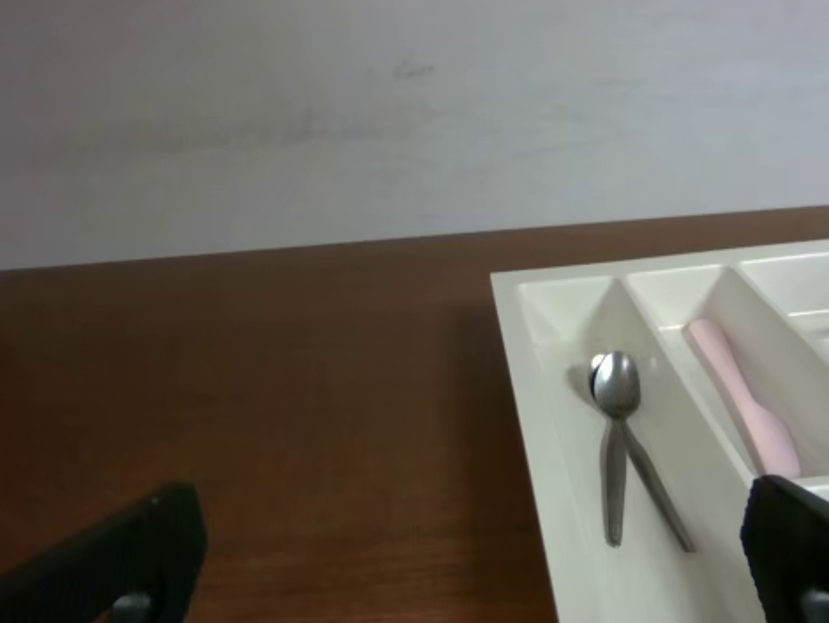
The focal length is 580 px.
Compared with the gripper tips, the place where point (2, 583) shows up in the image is lower.
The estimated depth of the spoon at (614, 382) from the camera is 358mm.
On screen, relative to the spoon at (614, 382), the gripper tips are lower.
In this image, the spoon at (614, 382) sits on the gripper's right.
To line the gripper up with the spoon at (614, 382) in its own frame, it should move 86mm right and 128mm down.
